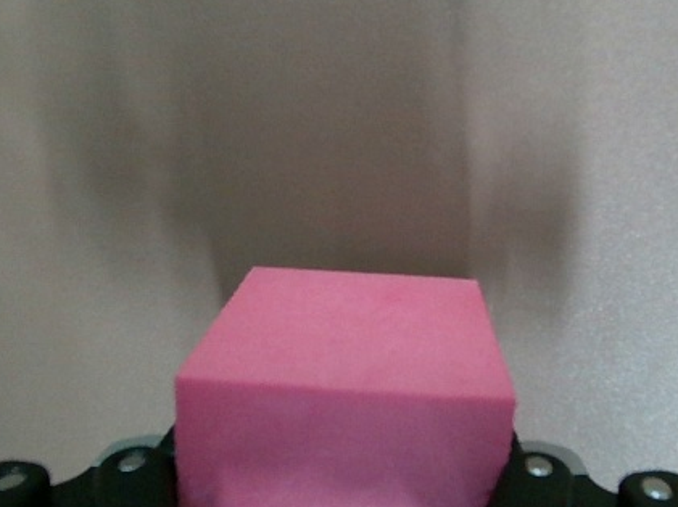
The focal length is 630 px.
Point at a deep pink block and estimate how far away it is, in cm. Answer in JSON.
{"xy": [345, 399], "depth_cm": 10.9}
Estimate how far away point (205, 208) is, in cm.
18.0
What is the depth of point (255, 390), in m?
0.109
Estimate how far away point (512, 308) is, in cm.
16.8
